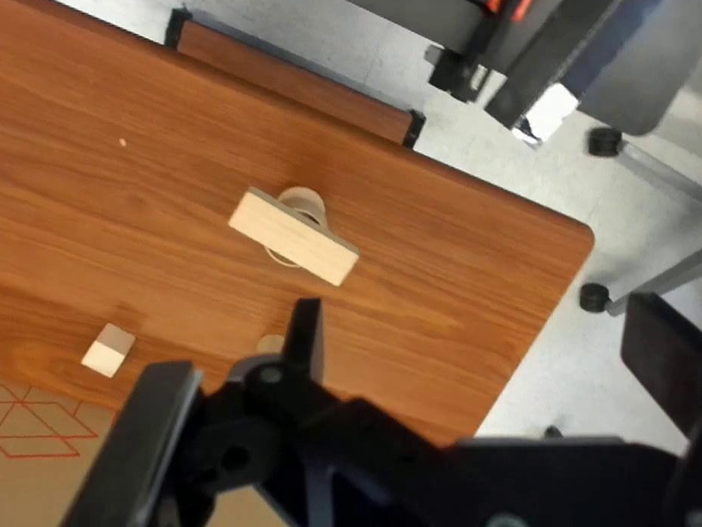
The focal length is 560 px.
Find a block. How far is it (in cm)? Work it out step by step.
Location: (293, 236)
Endpoints: (238, 204), (351, 270)
Size in the image = √((351 − 238)² + (270 − 204)²) = 131 px
Real size ≈ 9.0 cm
Depth = focal length × real size / size in the image = 560 × 9.0 / 131 = 38.5 cm
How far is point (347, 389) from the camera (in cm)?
55.0
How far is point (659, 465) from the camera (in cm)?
9.2
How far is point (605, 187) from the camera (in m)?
1.276
